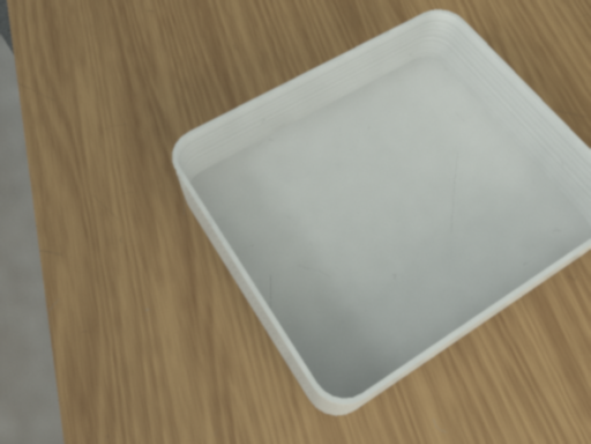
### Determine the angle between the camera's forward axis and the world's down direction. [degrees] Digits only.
25

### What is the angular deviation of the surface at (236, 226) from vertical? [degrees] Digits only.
90

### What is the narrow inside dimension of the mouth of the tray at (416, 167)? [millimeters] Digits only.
129

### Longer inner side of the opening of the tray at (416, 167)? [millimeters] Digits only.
152

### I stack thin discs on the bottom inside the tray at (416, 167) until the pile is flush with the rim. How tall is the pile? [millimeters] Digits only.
32

